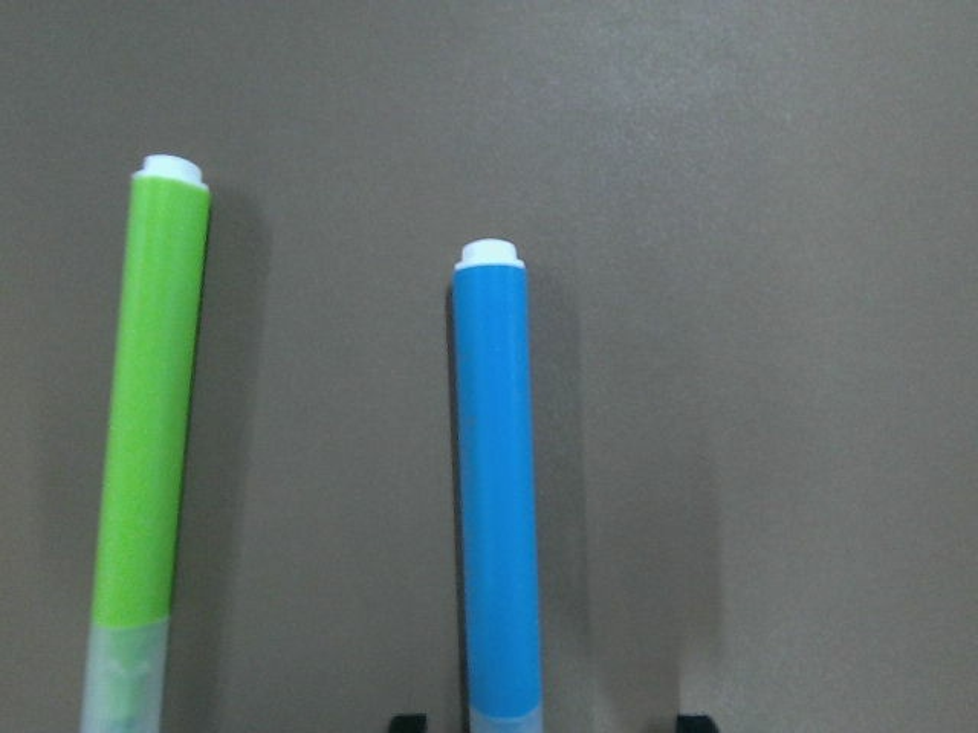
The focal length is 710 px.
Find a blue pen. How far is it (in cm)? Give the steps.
Pixel: (491, 274)
Edge pixels: (459, 488), (533, 485)
Size in pixels = √((533 - 459)² + (488 - 485)²) = 74 px
True size ≈ 1.4 cm
Depth = focal length · true size / size in pixels = 710 · 1.4 / 74 = 13.4 cm
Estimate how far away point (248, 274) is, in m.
0.152
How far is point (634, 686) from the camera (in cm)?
15.0
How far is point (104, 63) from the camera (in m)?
0.154
